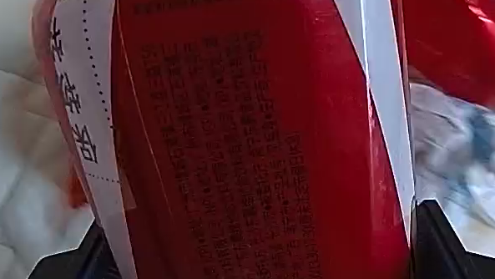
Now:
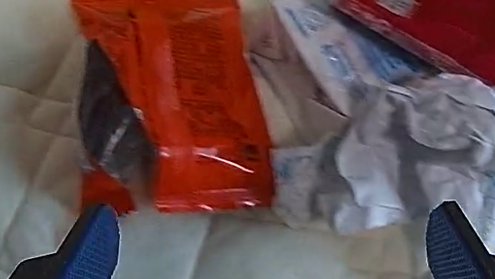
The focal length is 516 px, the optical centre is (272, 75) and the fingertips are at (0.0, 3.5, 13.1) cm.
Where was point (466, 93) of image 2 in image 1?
[424, 101]
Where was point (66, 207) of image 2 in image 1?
[57, 187]
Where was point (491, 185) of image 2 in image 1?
[445, 186]
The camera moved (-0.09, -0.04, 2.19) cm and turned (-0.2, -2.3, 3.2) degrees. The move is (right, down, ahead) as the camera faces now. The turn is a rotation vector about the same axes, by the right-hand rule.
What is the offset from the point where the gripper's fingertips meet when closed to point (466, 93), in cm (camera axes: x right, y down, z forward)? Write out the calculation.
Match in image 1: (424, 101)
Lens distortion: too large to triangulate
Estimated depth ≈ 18.6 cm
Right of the camera ≈ 7.3 cm
Down from the camera ≈ 0.7 cm
From the fingertips = (right, down, depth) - fingertips = (7.3, 0.7, 18.6) - (0.0, 3.5, 13.1) = (7.3, -2.8, 5.5) cm
If I closed now, would that point be between the fingertips? no
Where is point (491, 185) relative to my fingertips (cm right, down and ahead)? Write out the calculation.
Match in image 1: (445, 186)
Lens distortion: too large to triangulate
Estimated depth ≈ 21.0 cm
Right of the camera ≈ 9.7 cm
Down from the camera ≈ 4.8 cm
From the fingertips = (right, down, depth) - fingertips = (9.7, 4.8, 21.0) - (0.0, 3.5, 13.1) = (9.7, 1.3, 7.9) cm
If I closed now, would that point be between the fingertips? no
